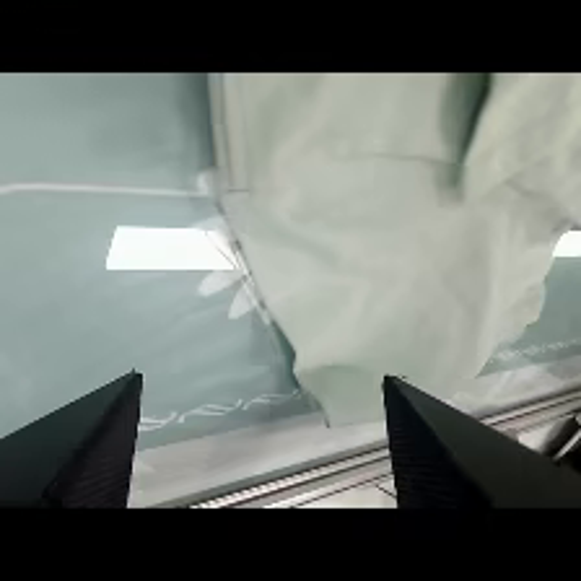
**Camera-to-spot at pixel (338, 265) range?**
around 11.2 in

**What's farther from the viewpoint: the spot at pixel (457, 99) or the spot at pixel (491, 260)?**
the spot at pixel (491, 260)

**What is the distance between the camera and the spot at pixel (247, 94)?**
around 8.2 in

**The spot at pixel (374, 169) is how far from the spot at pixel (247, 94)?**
around 2.9 in

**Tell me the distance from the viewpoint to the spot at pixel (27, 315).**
around 8.4 in

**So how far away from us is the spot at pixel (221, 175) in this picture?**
around 8.7 in

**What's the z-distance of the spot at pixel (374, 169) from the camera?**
around 10.2 in

